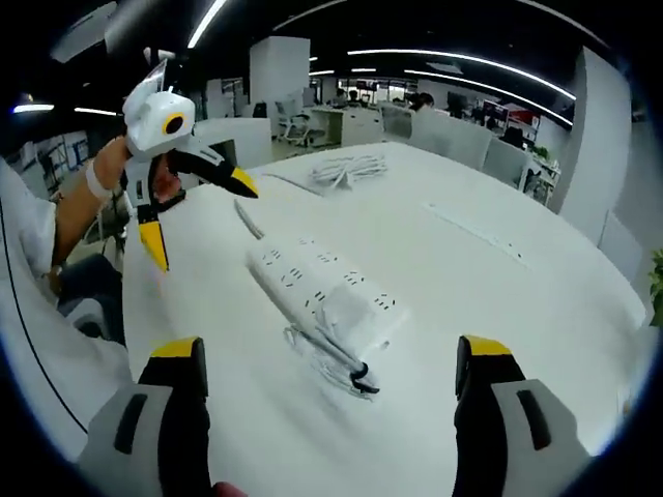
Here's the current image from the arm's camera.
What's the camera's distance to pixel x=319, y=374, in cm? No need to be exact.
18 cm.

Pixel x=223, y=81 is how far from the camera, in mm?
About 3457 mm from the camera.

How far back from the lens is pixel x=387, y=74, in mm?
The camera is 3836 mm from pixel x=387, y=74.

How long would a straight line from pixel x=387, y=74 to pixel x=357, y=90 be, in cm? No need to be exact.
Best guess: 91 cm.

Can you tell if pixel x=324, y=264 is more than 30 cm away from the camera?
nope

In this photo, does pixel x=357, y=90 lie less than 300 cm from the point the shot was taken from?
nope

